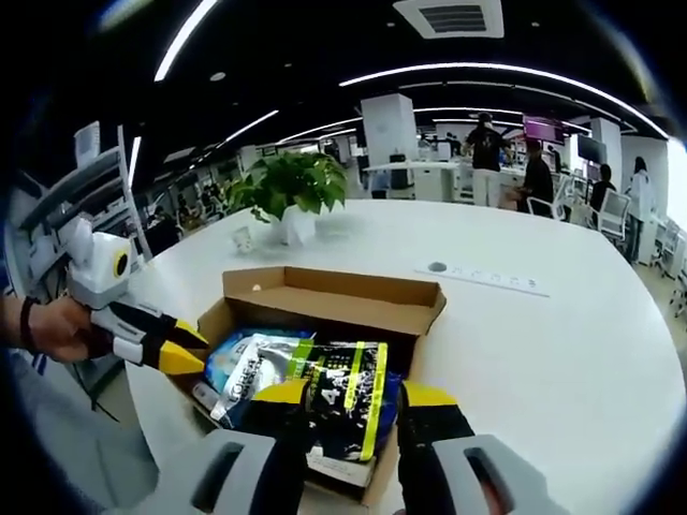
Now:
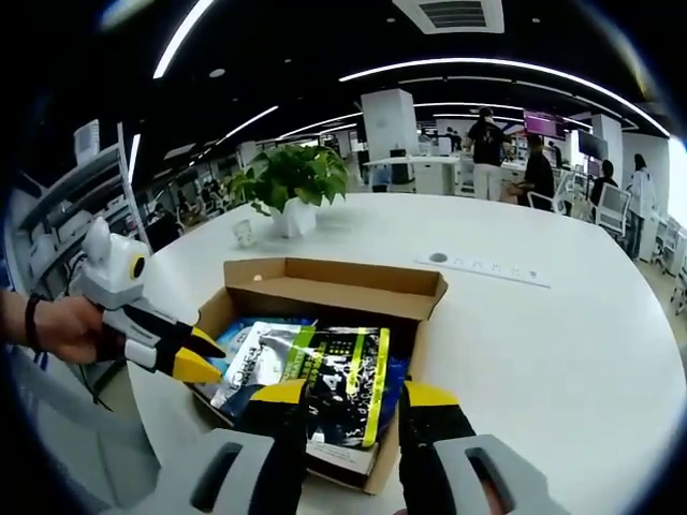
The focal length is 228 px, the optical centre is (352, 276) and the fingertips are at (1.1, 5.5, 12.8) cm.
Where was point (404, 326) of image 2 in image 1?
[402, 341]
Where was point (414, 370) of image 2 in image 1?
[412, 381]
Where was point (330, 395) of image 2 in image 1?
[328, 409]
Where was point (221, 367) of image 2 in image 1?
[221, 378]
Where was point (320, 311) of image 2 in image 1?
[319, 324]
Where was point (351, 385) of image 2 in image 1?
[349, 399]
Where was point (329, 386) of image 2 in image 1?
[327, 401]
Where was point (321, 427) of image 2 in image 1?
[320, 441]
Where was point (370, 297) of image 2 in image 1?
[369, 309]
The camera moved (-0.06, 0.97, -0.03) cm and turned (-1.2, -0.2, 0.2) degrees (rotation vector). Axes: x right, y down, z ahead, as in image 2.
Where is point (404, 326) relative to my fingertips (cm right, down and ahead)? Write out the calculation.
Match in image 1: (402, 341)
Lens distortion: too large to triangulate
Estimated depth ≈ 20.6 cm
Right of the camera ≈ 4.8 cm
Down from the camera ≈ 4.7 cm
Offset = (right, down, depth) − fingertips = (4.8, 4.7, 20.6) − (1.1, 5.5, 12.8) = (3.7, -0.8, 7.8) cm
Is that point where the fingertips would close? no
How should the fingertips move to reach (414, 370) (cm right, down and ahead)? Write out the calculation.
Match in image 1: (412, 381)
Lens distortion: too large to triangulate
Estimated depth ≈ 16.0 cm
Right of the camera ≈ 4.8 cm
Down from the camera ≈ 7.2 cm
Offset = (right, down, depth) − fingertips = (4.8, 7.2, 16.0) − (1.1, 5.5, 12.8) = (3.7, 1.7, 3.2) cm
Is that point where the fingertips would close? no
